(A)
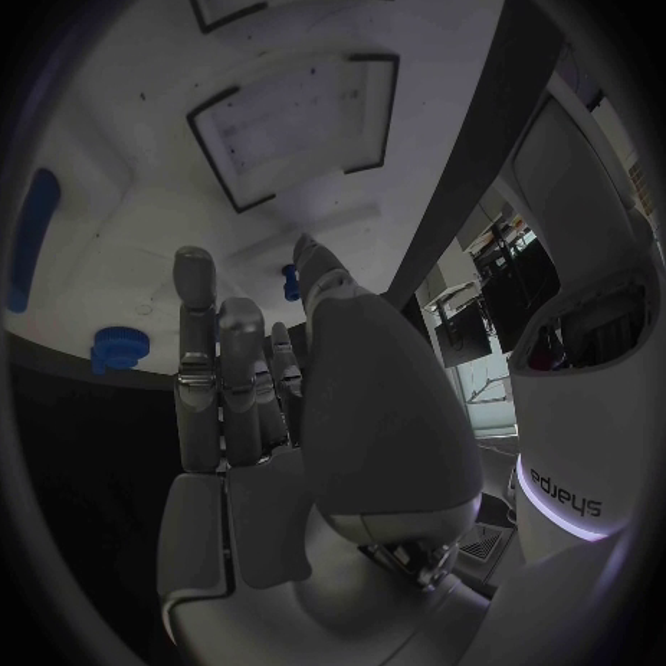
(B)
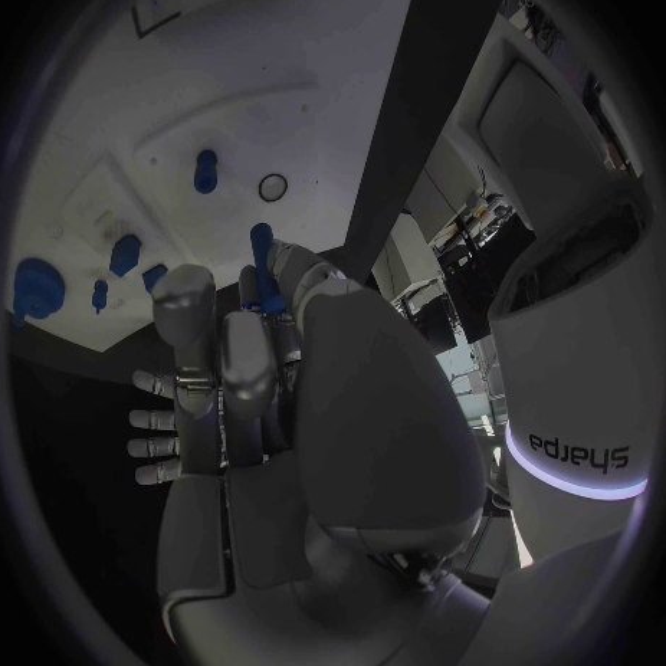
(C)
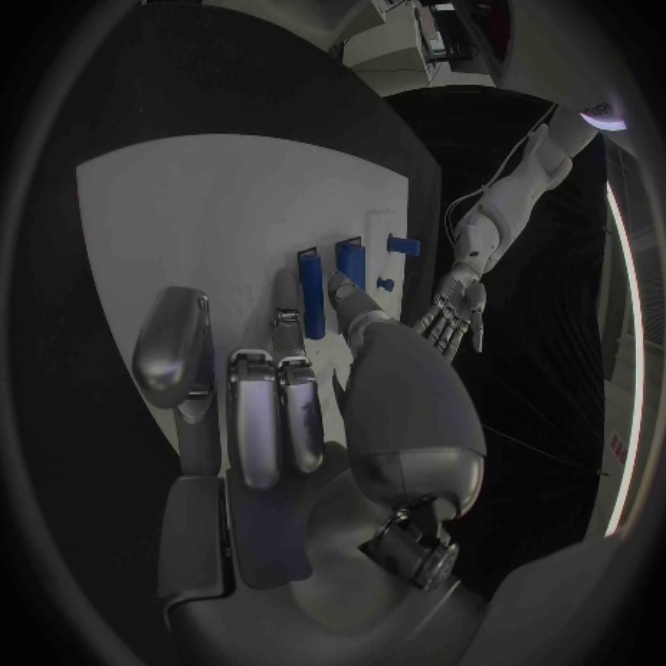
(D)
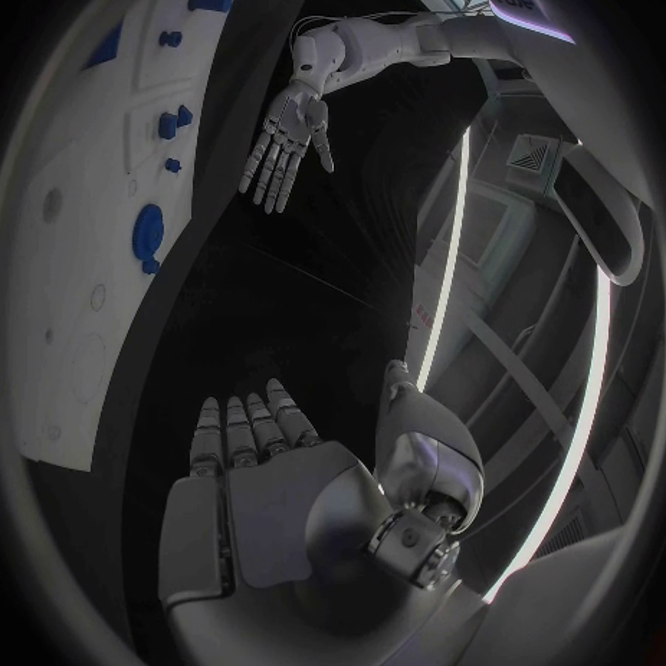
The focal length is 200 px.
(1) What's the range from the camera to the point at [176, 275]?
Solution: approximately 333 millimetres
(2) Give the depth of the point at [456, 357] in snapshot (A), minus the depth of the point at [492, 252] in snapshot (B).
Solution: 671 millimetres
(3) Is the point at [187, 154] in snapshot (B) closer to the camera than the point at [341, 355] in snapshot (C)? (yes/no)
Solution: yes
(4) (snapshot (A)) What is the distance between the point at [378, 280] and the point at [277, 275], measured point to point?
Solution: approximately 142 millimetres
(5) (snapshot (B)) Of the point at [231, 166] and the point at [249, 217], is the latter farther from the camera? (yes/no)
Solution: yes
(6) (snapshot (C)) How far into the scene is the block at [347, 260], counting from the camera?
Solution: approximately 164 millimetres
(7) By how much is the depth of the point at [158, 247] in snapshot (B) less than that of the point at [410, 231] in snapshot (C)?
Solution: 249 millimetres
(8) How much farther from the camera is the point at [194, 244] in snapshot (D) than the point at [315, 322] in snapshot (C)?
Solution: 237 millimetres
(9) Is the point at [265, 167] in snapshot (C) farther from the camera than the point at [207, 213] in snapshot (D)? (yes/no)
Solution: no
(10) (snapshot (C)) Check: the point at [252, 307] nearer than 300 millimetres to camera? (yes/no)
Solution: yes
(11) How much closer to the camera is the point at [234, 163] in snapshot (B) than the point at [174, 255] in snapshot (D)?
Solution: 205 millimetres
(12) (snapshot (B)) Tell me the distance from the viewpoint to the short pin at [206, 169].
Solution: approximately 77 millimetres
